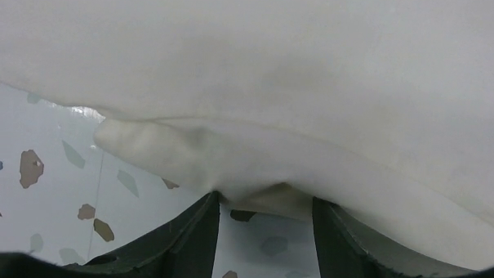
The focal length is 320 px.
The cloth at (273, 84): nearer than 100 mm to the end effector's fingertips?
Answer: yes
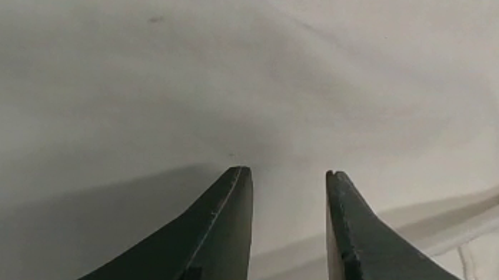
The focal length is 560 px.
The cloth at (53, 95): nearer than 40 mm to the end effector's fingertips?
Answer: no
